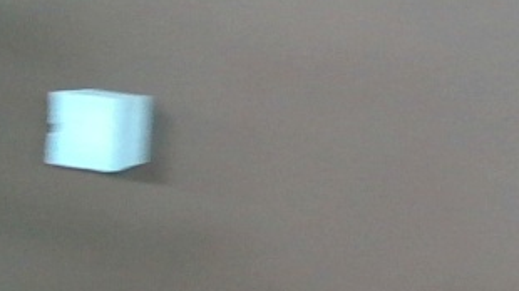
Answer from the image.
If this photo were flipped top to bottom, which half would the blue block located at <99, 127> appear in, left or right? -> left
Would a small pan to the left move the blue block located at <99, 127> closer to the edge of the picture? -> no
